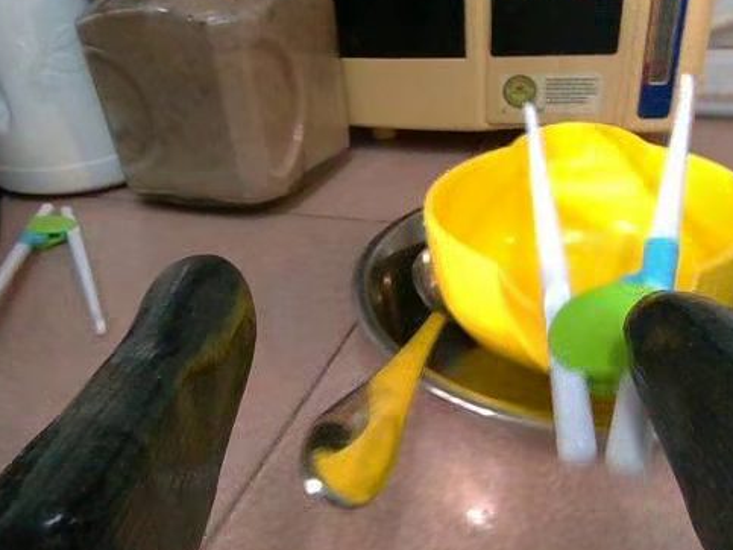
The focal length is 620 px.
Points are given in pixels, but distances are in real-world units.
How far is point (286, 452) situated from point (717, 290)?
0.139m

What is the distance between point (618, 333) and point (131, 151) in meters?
0.306

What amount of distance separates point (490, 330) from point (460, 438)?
38 mm

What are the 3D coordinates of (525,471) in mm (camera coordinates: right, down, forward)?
(48, 59, 177)

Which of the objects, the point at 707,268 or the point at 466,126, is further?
the point at 466,126

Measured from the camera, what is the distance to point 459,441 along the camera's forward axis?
19.0cm

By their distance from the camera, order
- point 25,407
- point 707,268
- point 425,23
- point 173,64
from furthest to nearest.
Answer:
point 425,23
point 173,64
point 25,407
point 707,268

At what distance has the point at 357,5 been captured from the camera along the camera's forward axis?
1.211 ft

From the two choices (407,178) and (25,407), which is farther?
(407,178)

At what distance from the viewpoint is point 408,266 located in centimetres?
24.7

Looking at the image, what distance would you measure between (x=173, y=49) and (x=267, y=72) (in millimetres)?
45

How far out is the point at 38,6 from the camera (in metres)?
0.340

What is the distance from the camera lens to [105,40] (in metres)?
0.317

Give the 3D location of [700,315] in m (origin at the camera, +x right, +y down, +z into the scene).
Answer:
(0.047, 0.006, 0.083)

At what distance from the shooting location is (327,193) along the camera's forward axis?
1.194ft

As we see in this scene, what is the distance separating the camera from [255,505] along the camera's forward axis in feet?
0.593

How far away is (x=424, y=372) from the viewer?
173 mm

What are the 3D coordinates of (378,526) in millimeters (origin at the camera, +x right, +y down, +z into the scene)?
(4, 71, 169)

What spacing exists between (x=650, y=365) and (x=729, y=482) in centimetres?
2.4

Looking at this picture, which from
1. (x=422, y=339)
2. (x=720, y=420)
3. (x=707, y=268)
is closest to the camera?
(x=720, y=420)

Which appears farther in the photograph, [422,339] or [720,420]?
[422,339]

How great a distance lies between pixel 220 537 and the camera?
173 millimetres

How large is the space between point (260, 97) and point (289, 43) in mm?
34
